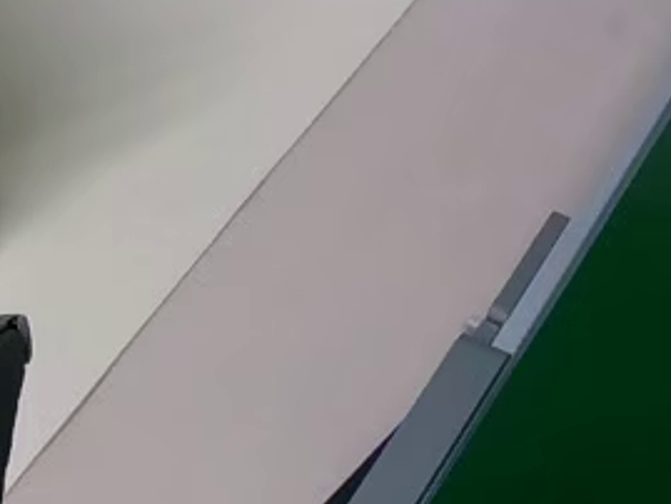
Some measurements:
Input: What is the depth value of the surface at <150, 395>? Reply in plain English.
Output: The surface at <150, 395> lies at roughly 0.320 m from the camera.
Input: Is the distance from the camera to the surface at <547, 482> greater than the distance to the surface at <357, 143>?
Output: no
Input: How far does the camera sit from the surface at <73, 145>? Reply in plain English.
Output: The depth of the surface at <73, 145> is 0.395 m.
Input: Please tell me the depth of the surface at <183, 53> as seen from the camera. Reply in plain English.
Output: The camera is separated from the surface at <183, 53> by 0.419 m.
